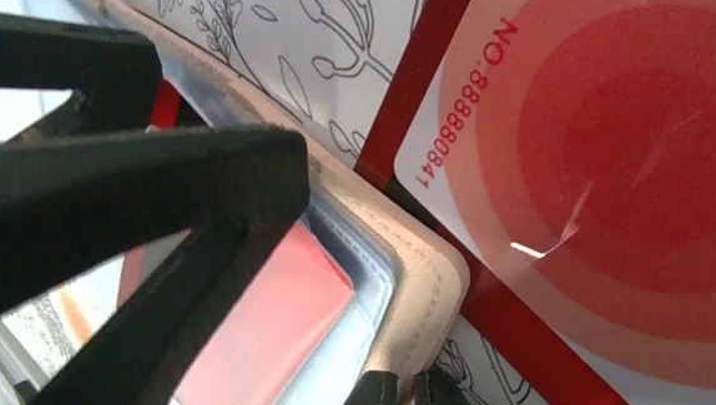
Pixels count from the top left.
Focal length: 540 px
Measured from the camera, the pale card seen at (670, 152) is 5.2 centimeters away.
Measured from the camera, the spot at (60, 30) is 9.3 centimeters away.
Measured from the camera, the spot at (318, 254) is 9.7 centimeters away.
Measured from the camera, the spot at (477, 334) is 8.2 centimeters away.
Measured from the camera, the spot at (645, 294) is 5.9 centimeters away.
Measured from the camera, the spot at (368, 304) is 9.2 centimeters away.
